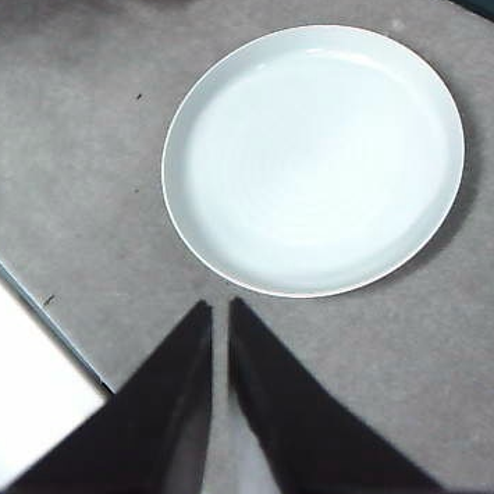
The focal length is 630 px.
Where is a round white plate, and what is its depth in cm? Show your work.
Location: (315, 149)
Endpoints: (163, 161), (462, 161)
Span in the image = 462 − 163 = 299 px
Real span ≈ 18.4 cm
Distance from the camera = focal length × real span / span in the image = 630 × 18.4 / 299 = 38.8 cm
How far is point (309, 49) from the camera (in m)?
0.428
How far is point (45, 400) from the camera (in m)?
0.386
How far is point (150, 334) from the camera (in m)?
0.384
